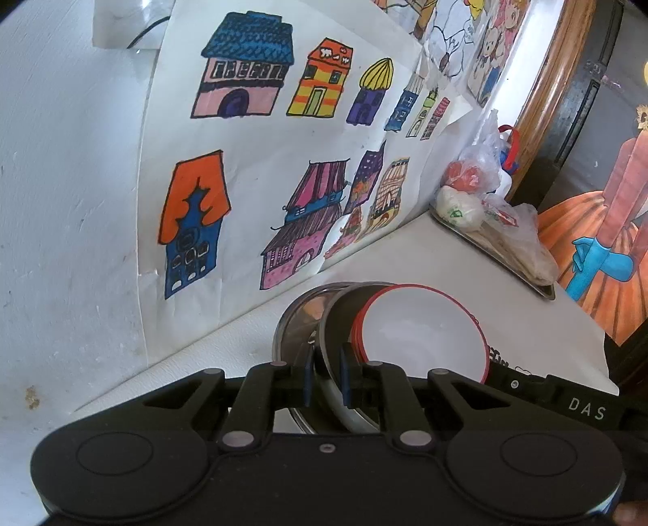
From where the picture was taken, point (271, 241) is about 8.1 in away.
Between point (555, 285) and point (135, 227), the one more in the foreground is point (135, 227).
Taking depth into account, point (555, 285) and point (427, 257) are 16.2 in apart.
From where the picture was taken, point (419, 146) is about 12.7 in away.
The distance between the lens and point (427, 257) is 16.0 in.
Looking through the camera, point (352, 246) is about 12.9 in away.
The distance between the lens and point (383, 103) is 7.6 in.
